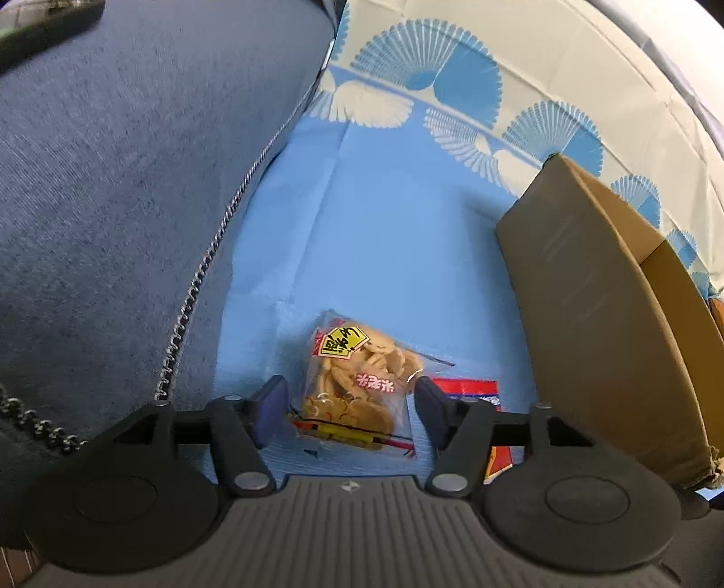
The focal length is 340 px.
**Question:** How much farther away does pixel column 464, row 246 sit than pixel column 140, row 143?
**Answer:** 24.8 centimeters.

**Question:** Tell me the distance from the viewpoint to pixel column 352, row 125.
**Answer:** 42.7 centimeters.

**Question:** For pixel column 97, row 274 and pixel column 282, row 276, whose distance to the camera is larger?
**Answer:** Pixel column 282, row 276.

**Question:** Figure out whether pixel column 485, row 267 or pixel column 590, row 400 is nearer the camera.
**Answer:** Pixel column 590, row 400.

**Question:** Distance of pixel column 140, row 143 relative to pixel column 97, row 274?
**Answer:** 4.6 centimeters.

